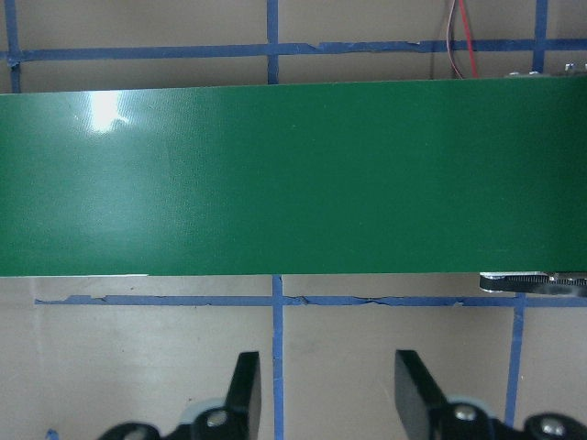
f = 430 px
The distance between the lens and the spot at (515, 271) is 13 inches.
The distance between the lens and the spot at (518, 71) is 15 inches.
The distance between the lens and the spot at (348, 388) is 17 inches.
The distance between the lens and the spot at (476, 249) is 13 inches.
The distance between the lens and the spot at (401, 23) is 15 inches.
